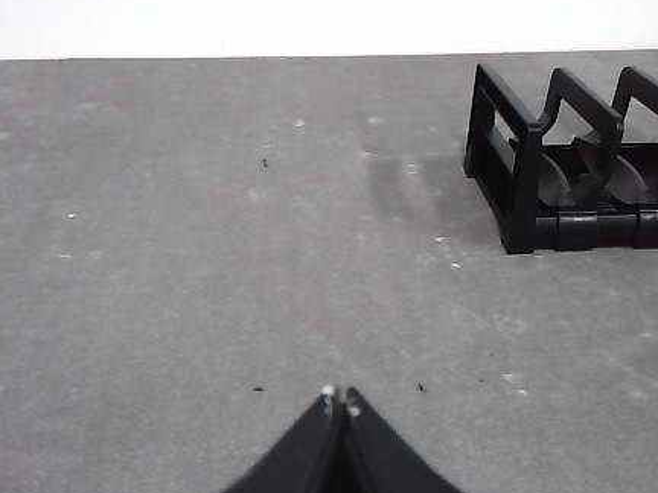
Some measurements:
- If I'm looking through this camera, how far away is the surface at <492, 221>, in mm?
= 444
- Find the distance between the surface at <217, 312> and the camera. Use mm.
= 357
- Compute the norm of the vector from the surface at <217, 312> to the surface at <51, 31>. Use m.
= 0.51
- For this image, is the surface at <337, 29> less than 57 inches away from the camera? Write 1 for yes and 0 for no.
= 1
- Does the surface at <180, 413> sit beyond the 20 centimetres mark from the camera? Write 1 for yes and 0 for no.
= 1
